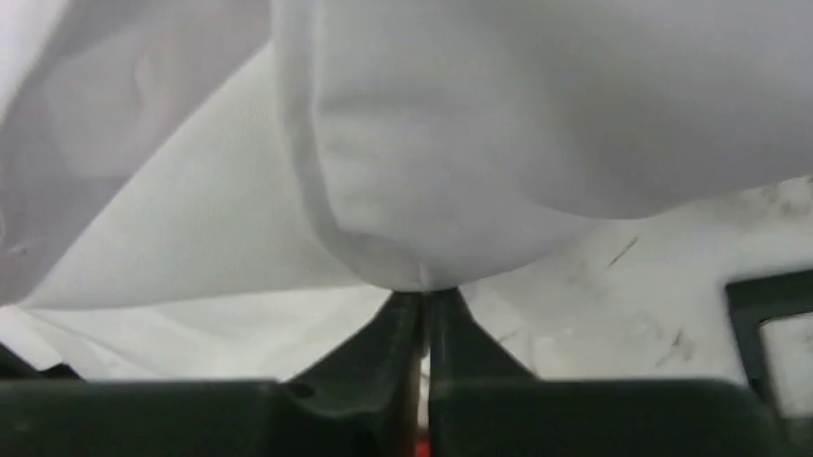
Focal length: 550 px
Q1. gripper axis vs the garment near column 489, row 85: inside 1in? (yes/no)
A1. no

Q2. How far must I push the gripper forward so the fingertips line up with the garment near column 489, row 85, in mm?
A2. The approach depth from the fingertips to the garment near column 489, row 85 is about 23mm.

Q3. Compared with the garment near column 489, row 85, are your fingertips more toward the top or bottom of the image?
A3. The fingertips are closer to the bottom edge than the garment near column 489, row 85.

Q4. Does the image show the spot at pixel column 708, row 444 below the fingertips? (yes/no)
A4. Yes.

